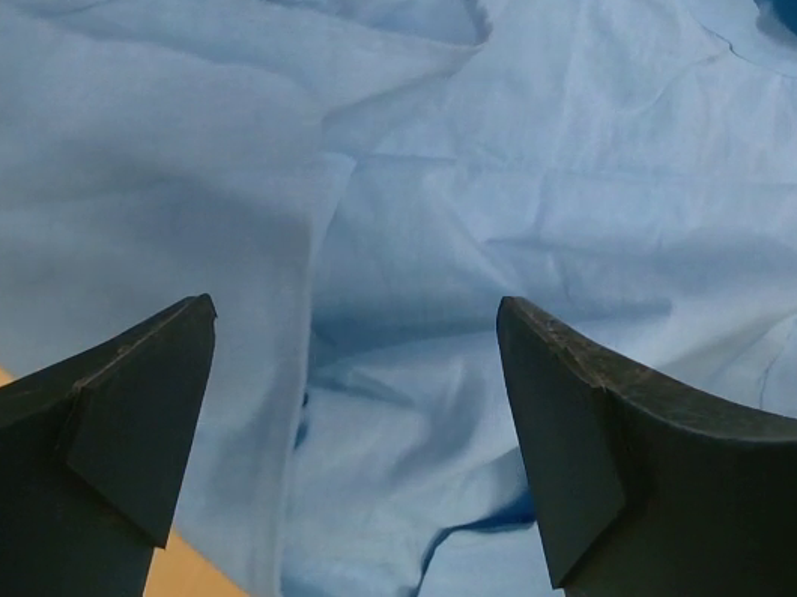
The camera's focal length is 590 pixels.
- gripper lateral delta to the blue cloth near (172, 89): 0.057 meters left
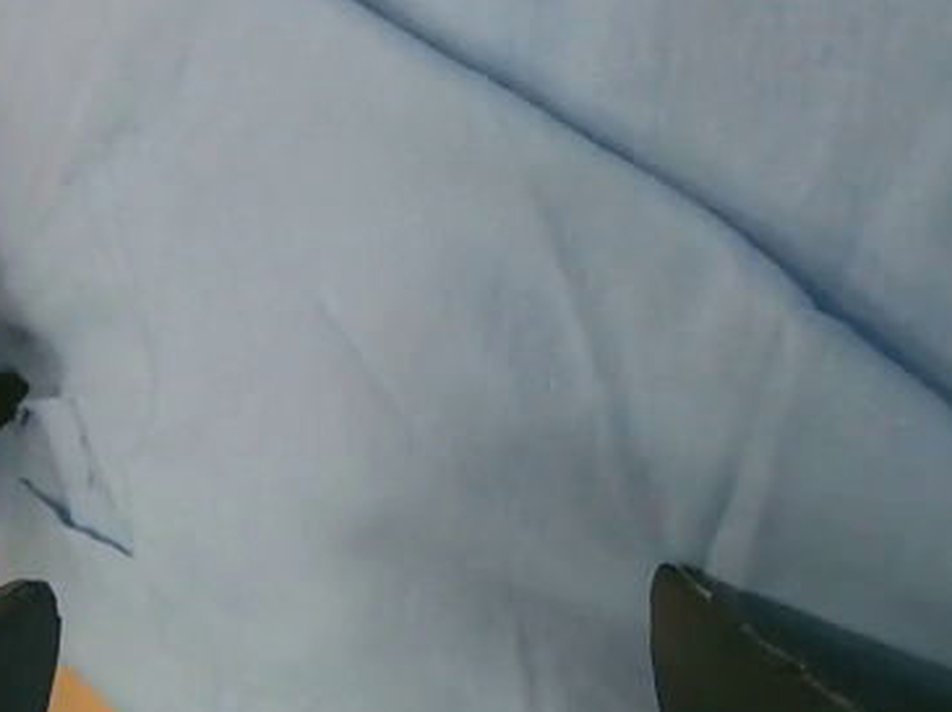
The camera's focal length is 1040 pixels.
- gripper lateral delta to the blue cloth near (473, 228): 0.020 meters right
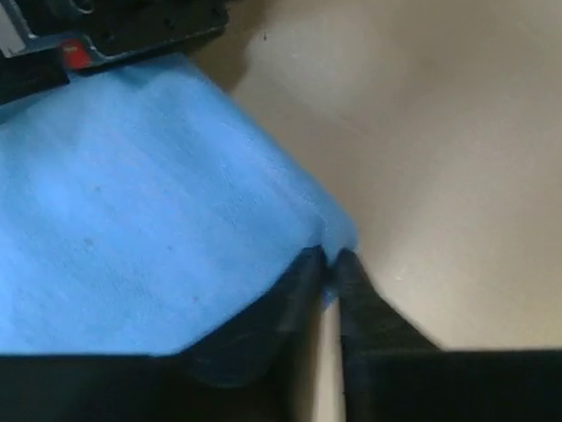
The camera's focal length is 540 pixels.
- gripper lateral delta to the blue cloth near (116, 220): 0.071 meters left
